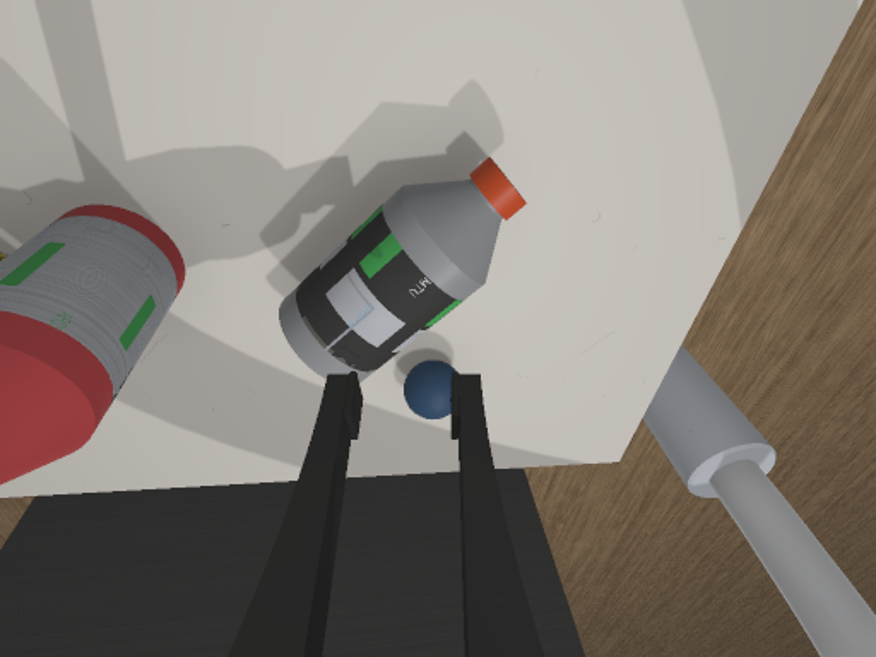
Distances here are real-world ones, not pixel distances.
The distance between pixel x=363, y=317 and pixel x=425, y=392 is 97 millimeters.
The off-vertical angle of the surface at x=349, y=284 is 43°.
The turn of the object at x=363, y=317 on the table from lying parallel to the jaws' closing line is 42°.
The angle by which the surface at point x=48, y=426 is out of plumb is 32°.
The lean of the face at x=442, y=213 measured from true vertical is 35°.
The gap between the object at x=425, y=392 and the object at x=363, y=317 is 37 millimeters.
